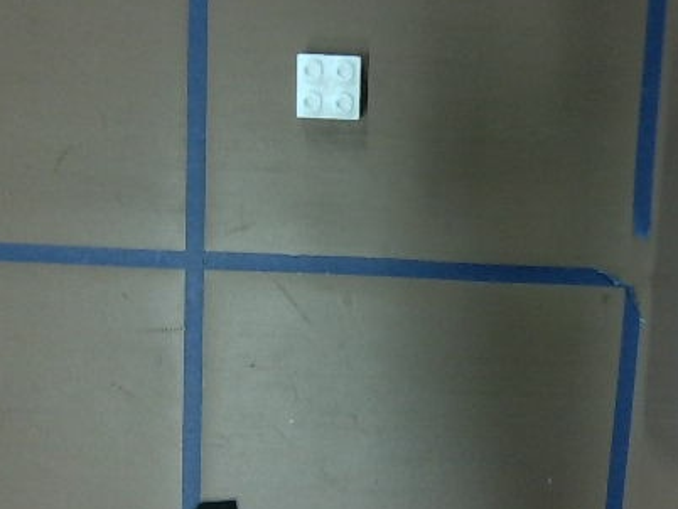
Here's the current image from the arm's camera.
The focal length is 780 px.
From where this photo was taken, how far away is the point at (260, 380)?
44.5 centimetres
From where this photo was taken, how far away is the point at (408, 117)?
41.3 centimetres
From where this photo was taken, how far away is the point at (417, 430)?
44.4 centimetres
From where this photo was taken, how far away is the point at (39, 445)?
46.0 centimetres
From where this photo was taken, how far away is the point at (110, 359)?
44.8 centimetres
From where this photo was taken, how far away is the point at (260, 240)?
43.1 centimetres
